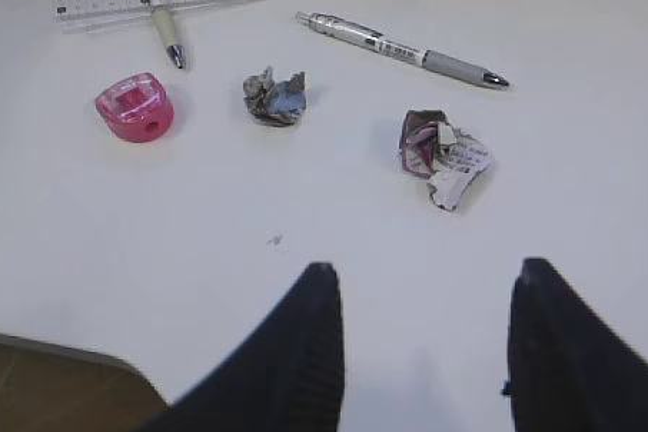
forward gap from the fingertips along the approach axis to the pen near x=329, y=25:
350 millimeters
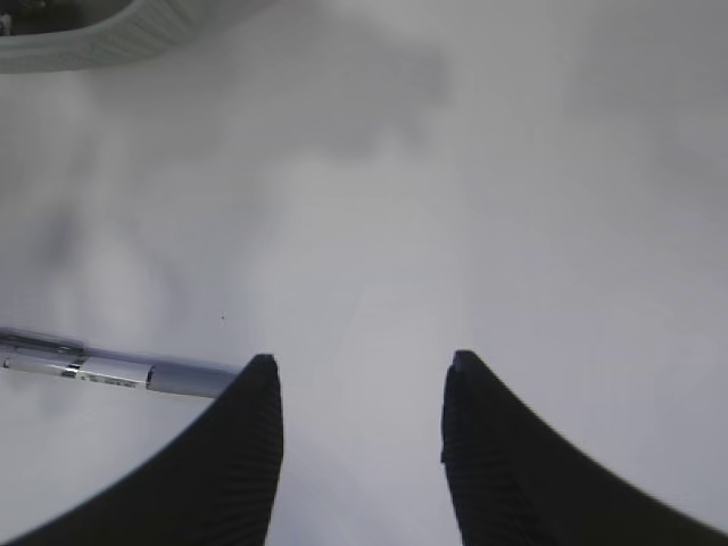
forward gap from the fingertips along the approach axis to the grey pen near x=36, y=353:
128 millimeters
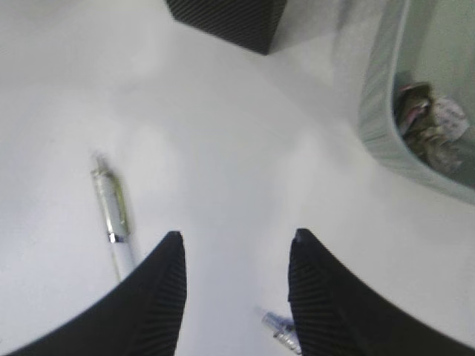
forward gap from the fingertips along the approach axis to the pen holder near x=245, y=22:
129 millimeters
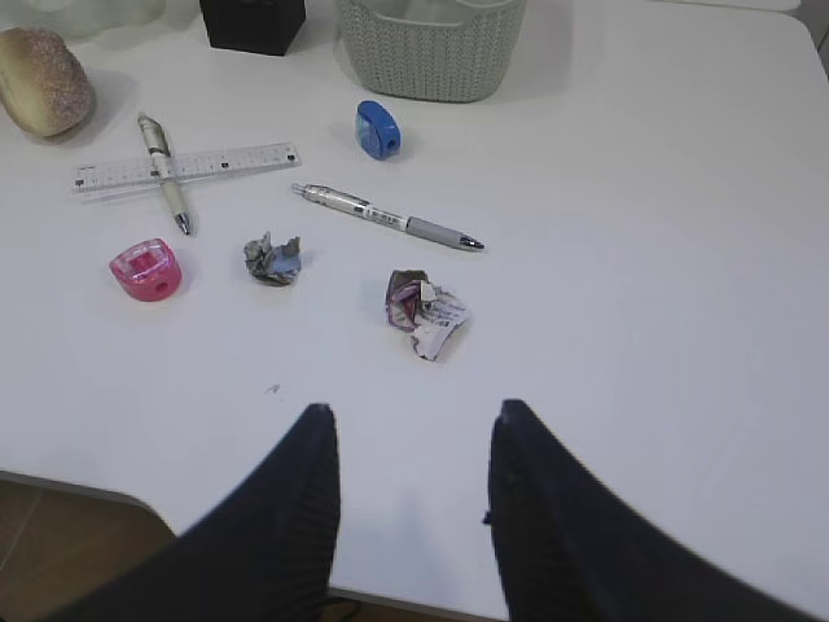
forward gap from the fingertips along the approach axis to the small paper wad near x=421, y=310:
251 millimeters
